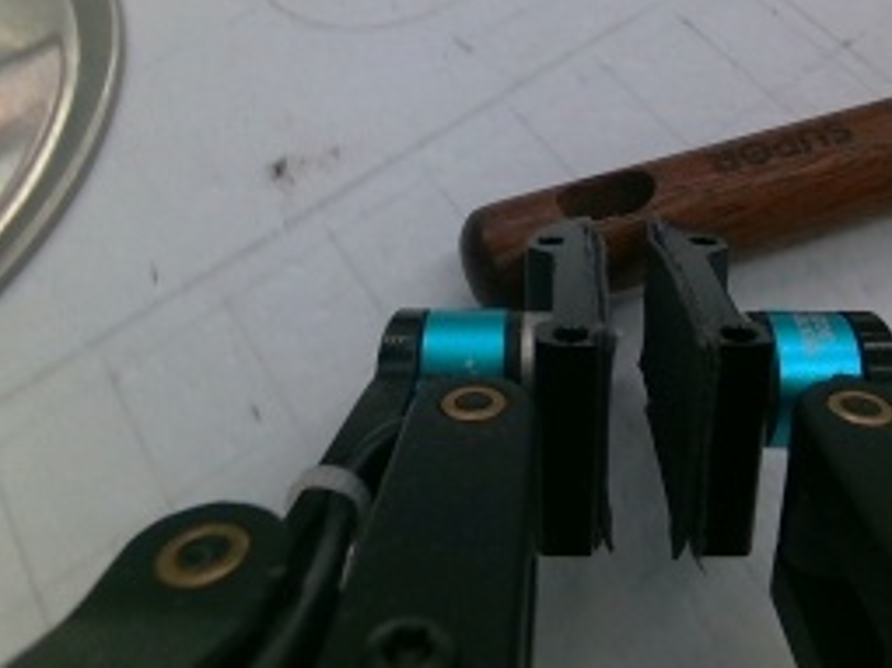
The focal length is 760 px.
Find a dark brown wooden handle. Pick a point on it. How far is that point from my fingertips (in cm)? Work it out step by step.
Where the fingertips would meet: pixel (610, 298), depth ~ 11.4 cm
Dark brown wooden handle: pixel (806, 176), depth ~ 10.8 cm
Ahead = object depth - fingertip depth = 10.8 - 11.4 = -0.6 cm
Right of the fingertips ~ 2.7 cm
Down from the fingertips ~ -1.8 cm
Total distance = sqrt(ahead**2 + right**2 + down**2) = sqrt((-0.6)**2 + 2.7**2 + (-1.8)**2) = 3.3 cm
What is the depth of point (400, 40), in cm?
15.0
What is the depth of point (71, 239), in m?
0.131
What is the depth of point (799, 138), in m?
0.110
